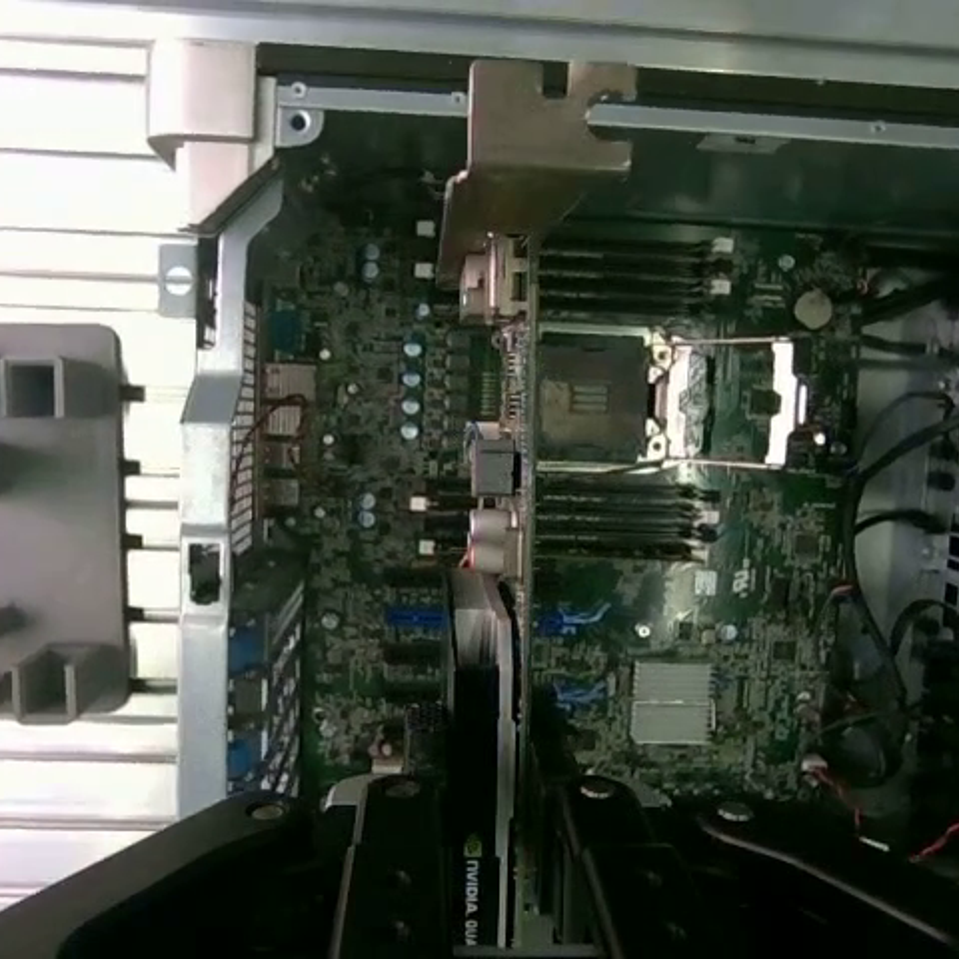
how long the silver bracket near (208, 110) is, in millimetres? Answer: 56 millimetres or so.
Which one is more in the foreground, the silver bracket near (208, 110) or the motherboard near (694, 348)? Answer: The silver bracket, I think.
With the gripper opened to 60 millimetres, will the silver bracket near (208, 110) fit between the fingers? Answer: Yes.
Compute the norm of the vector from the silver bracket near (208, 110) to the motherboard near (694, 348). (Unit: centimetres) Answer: They're about 25.8 centimetres apart.
